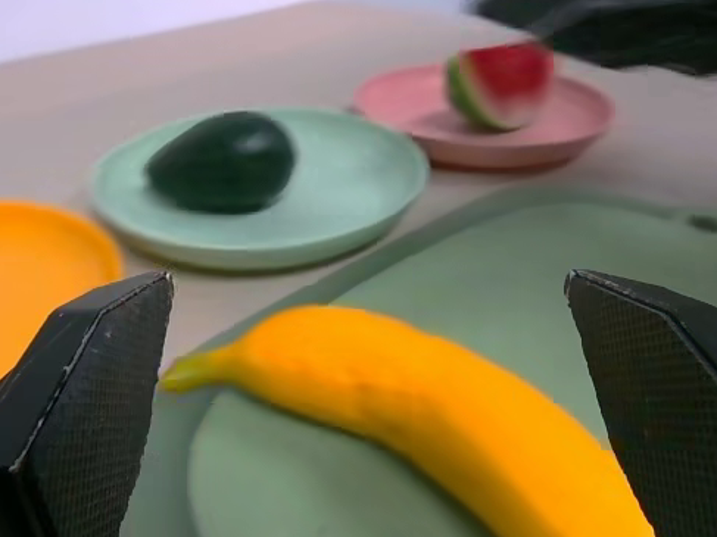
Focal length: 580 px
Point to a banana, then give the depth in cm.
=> 436,408, 17.3 centimeters
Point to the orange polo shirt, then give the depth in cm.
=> No orange polo shirt visible
